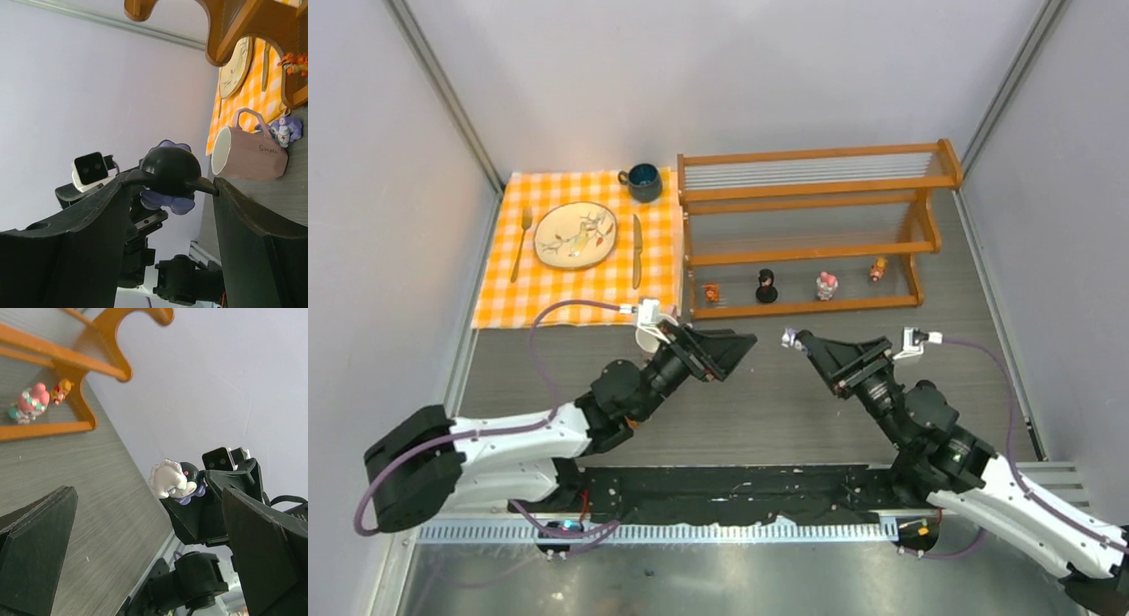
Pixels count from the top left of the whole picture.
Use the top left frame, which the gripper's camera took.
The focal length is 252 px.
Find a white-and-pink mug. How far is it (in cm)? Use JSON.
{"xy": [250, 154], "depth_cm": 38.8}
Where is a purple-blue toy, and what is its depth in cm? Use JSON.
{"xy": [285, 129], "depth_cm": 38.7}
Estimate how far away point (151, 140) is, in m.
0.87
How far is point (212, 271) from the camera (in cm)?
54.8
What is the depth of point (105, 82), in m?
0.88
